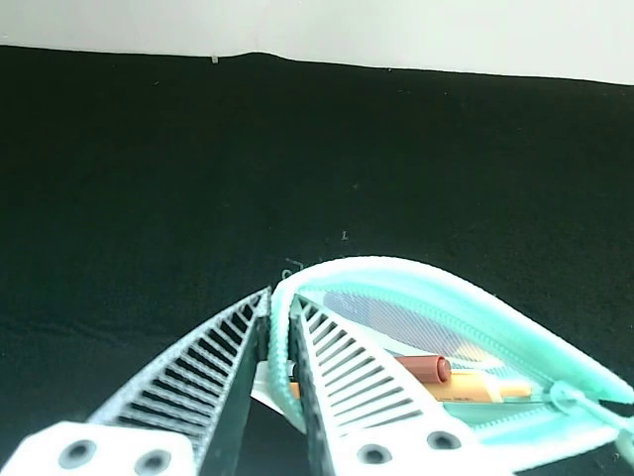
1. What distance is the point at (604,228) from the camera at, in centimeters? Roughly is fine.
Roughly 32 cm
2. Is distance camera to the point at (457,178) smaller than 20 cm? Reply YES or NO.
NO
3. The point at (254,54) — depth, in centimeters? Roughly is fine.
Roughly 39 cm
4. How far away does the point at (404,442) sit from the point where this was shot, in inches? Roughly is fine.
Roughly 3 in
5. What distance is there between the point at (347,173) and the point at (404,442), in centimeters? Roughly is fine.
Roughly 28 cm
